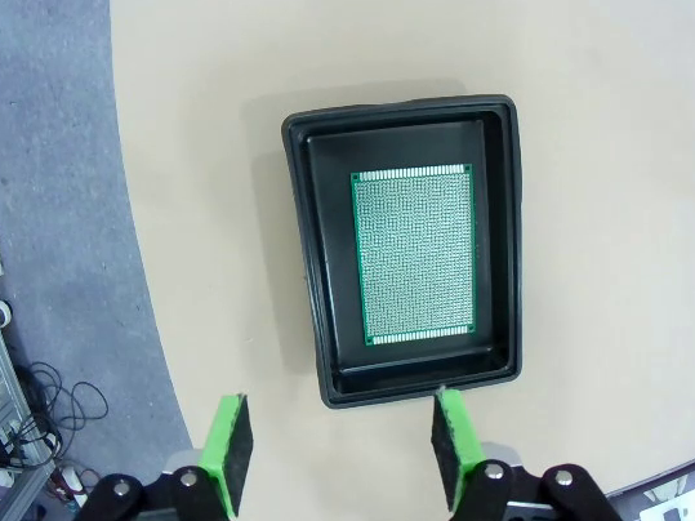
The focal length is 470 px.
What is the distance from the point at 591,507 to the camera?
0.270 ft

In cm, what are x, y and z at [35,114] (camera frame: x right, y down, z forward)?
(-85.8, -40.9, 103.2)

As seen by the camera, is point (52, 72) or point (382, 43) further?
point (52, 72)

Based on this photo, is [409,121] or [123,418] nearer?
[409,121]

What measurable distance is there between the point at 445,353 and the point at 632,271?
167 millimetres

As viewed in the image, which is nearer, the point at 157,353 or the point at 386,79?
the point at 386,79

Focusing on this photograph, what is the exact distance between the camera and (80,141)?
1.065 m

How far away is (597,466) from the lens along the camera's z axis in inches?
14.77

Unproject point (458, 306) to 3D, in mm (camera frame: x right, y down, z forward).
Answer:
(77, 32, 315)

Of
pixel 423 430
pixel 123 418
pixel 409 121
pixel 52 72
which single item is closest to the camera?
pixel 409 121

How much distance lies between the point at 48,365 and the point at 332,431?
51.74 inches

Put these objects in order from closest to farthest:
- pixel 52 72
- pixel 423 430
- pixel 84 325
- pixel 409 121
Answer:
pixel 409 121, pixel 423 430, pixel 52 72, pixel 84 325

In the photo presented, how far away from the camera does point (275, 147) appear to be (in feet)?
0.928

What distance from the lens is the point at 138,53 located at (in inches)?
10.21

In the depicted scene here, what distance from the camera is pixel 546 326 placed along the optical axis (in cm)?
32.8

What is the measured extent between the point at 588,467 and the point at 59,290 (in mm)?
1343

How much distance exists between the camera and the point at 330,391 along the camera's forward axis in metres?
0.297

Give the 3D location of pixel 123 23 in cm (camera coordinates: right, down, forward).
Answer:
(-14.7, -15.6, 25.2)

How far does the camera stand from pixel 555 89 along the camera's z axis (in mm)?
281

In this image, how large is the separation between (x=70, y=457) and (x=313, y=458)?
4.863 ft

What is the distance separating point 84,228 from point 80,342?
13.95 inches

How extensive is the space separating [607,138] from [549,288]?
0.390ft

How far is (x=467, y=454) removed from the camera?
0.107 m
